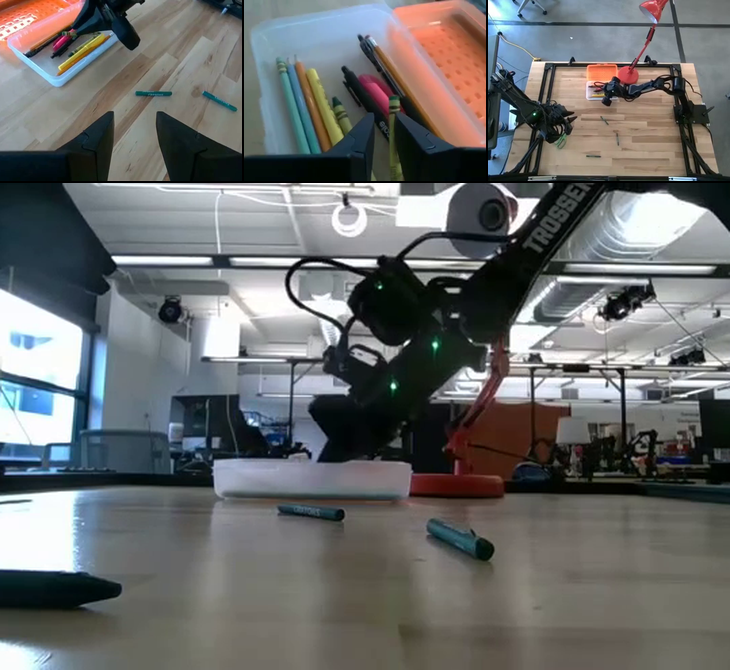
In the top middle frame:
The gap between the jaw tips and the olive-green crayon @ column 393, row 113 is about 1.0 cm.
